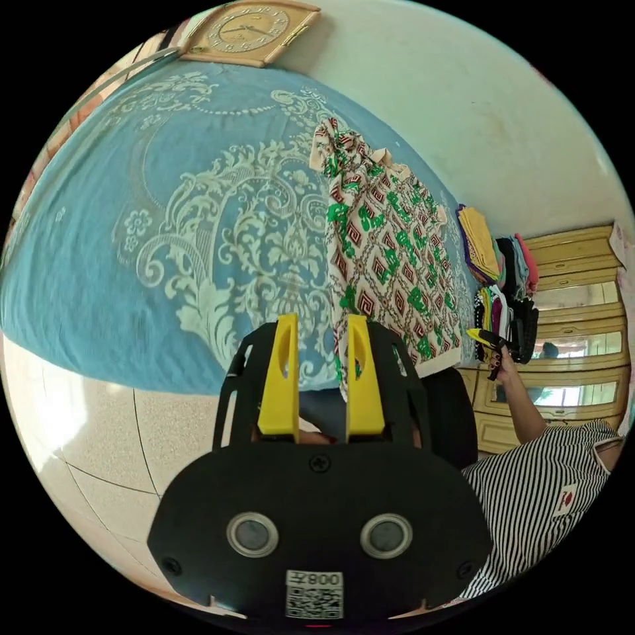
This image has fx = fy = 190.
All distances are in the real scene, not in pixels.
From pixel (413,220) to pixel (462,198) it is 47.4 inches.
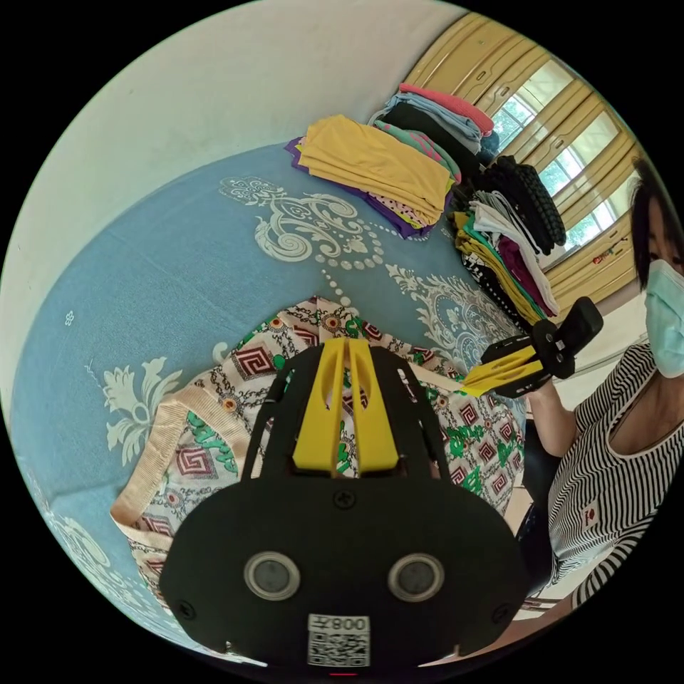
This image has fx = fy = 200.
From pixel (382,217) to pixel (472,432) it is 24.4 inches.
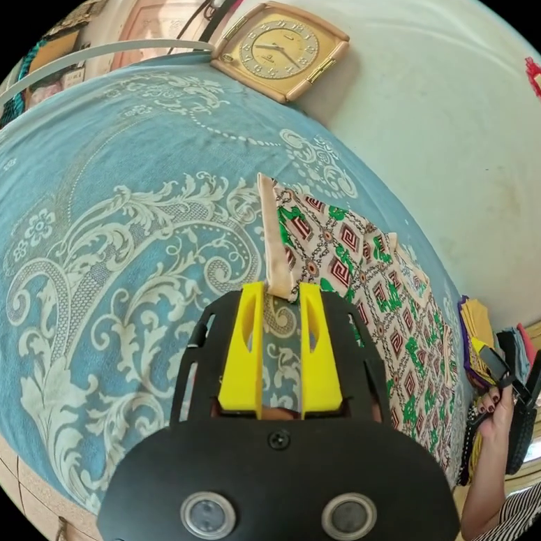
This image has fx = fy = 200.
From pixel (190,201) to pixel (343,282) it is 12.0 inches.
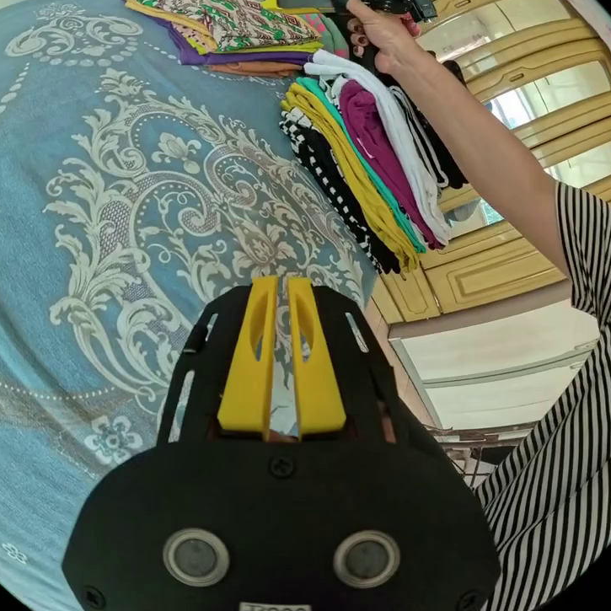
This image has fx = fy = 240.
From pixel (241,179) to pixel (93,260) it is 9.7 inches.
